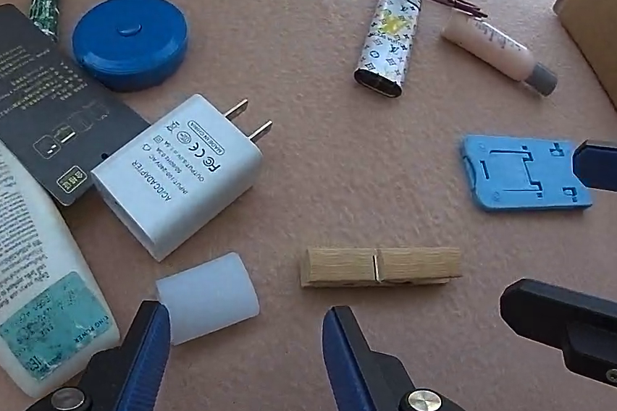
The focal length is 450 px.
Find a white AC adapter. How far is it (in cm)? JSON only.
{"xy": [169, 181], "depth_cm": 13.7}
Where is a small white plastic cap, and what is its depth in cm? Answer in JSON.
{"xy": [213, 296], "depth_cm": 13.5}
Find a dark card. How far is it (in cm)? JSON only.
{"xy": [60, 123], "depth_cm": 15.1}
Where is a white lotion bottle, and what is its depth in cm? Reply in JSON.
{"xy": [8, 257], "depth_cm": 11.9}
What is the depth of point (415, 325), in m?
0.149
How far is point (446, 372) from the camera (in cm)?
14.3
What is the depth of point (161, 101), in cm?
17.6
